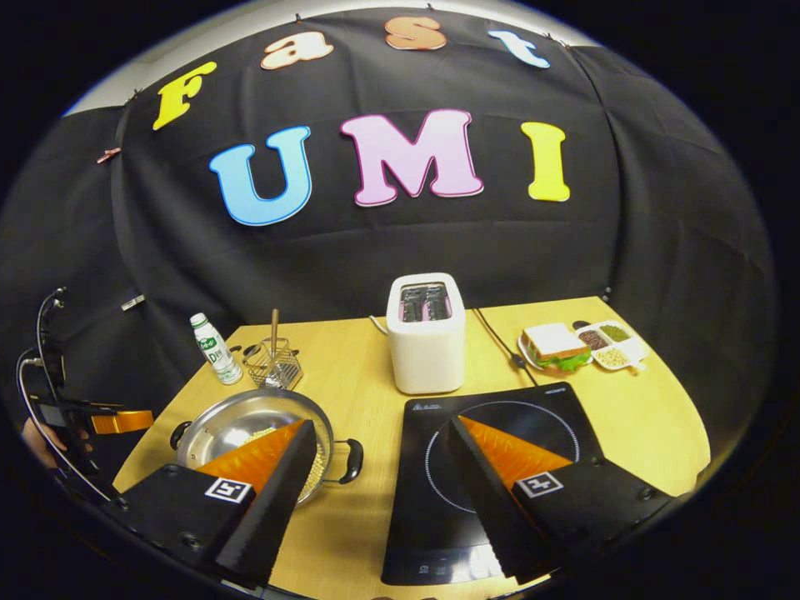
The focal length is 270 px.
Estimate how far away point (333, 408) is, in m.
0.461
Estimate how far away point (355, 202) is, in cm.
71.0
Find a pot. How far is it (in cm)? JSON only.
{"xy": [253, 411], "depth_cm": 40.7}
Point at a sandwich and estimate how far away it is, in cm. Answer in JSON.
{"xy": [553, 344], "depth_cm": 45.0}
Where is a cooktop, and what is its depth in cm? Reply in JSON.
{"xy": [434, 494], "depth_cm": 23.2}
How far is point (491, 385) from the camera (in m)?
0.452
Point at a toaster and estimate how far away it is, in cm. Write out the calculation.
Position in the image: (423, 311)
Opposite edges: (388, 336), (465, 330)
Size in the image = √((465 − 388)² + (336 − 330)²) = 77 px
Real size ≈ 11.9 cm
Depth = focal length × real size / size in the image = 270 × 11.9 / 77 = 41.7 cm
